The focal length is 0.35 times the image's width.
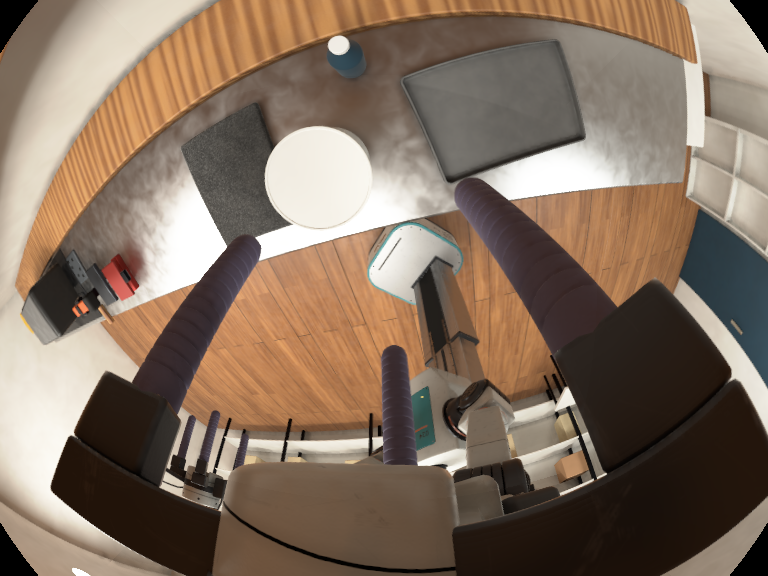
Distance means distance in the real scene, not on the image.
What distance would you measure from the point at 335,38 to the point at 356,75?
0.635ft

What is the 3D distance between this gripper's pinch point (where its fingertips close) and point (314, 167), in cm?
43.3

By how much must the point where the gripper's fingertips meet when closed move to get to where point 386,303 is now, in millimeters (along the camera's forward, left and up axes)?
(1964, -27, -130)

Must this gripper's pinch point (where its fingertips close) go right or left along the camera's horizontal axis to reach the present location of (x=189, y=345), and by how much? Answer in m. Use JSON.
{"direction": "left", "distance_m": 0.052}

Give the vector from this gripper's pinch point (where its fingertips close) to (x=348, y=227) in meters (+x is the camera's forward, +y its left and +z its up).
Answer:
(0.604, 0.092, 0.160)

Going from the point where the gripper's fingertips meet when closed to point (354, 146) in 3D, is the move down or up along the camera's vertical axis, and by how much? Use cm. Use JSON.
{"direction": "up", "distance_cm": 25.8}

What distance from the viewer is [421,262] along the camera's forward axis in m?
1.58

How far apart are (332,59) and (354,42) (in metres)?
0.05

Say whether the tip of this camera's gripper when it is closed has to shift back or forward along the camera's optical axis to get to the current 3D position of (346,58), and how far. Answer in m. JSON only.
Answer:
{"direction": "forward", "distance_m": 0.214}

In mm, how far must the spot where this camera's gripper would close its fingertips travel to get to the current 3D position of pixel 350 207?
432

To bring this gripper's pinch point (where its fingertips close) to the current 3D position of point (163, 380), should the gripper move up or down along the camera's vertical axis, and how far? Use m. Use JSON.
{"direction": "down", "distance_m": 0.035}

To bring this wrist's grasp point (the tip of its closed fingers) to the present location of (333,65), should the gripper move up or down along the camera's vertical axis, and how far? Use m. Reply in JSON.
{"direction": "up", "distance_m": 0.407}

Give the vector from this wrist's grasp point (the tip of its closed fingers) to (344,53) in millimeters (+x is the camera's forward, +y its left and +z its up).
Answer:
(190, 58, 382)

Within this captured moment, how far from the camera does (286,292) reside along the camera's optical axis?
2.03 meters

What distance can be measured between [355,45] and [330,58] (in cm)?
5.2

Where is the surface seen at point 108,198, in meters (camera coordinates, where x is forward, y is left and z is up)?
(0.605, 1.047, 0.340)

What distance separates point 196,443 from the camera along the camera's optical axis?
3.51m

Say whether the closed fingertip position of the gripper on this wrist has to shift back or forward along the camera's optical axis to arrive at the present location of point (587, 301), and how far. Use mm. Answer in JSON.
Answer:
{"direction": "back", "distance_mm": 101}

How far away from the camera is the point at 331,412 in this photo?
3184 millimetres

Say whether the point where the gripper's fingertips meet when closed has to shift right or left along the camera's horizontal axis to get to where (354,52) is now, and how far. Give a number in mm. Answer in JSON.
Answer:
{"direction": "left", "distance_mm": 44}
